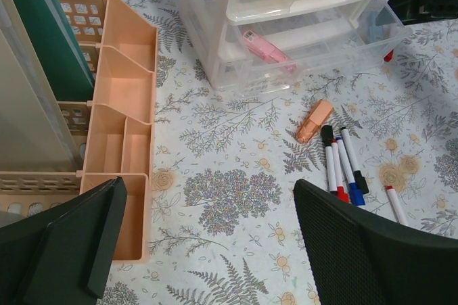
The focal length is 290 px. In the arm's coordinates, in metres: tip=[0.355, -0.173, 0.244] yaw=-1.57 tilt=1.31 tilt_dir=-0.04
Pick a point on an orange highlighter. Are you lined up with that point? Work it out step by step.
Orange highlighter: pixel (321, 111)
Where the gripper would land if it went straight down: (186, 238)
Offset right in the image ≈ 0.197 m
Offset up in the image ≈ 0.185 m
Image right, in the arm's axes = (cos(yaw), sin(yaw)) = (cos(-1.57), sin(-1.57)) = (0.001, -1.000)
Image up, in the arm's axes = (-sin(yaw), cos(yaw)) = (1.000, 0.001)
Move = offset right × image right + offset up × image up = 0.197 × (0.001, -1.000) + 0.185 × (1.000, 0.001) = (0.185, -0.197) m
New position = tip + move = (0.355, -0.173) + (0.185, -0.197) = (0.540, -0.370) m
Distance to move = √(0.185² + (-0.197)²) = 0.270 m
Lined up (within 0.02 m)? 0.270 ≥ 0.02, so no
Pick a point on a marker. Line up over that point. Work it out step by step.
Marker: pixel (359, 179)
Where the gripper would land if it went straight down: (186, 238)
Offset right in the image ≈ 0.239 m
Offset up in the image ≈ 0.081 m
Image right, in the arm's axes = (cos(yaw), sin(yaw)) = (cos(-1.57), sin(-1.57)) = (0.001, -1.000)
Image up, in the arm's axes = (-sin(yaw), cos(yaw)) = (1.000, 0.001)
Move = offset right × image right + offset up × image up = 0.239 × (0.001, -1.000) + 0.081 × (1.000, 0.001) = (0.081, -0.239) m
New position = tip + move = (0.355, -0.173) + (0.081, -0.239) = (0.436, -0.412) m
Distance to move = √(0.081² + (-0.239)²) = 0.252 m
Lined up before the move (within 0.02 m)? 0.252 ≥ 0.02, so no
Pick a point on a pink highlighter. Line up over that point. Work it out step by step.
Pink highlighter: pixel (260, 46)
Where the gripper would land if it went straight down: (186, 238)
Offset right in the image ≈ 0.082 m
Offset up in the image ≈ 0.229 m
Image right, in the arm's axes = (cos(yaw), sin(yaw)) = (cos(-1.57), sin(-1.57)) = (0.001, -1.000)
Image up, in the arm's axes = (-sin(yaw), cos(yaw)) = (1.000, 0.001)
Move = offset right × image right + offset up × image up = 0.082 × (0.001, -1.000) + 0.229 × (1.000, 0.001) = (0.229, -0.082) m
New position = tip + move = (0.355, -0.173) + (0.229, -0.082) = (0.584, -0.255) m
Distance to move = √(0.229² + (-0.082)²) = 0.243 m
Lined up before the move (within 0.02 m)? 0.243 ≥ 0.02, so no
